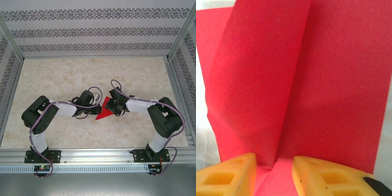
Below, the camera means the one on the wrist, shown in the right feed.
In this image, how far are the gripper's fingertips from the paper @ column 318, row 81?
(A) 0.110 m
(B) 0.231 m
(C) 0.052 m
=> (C)
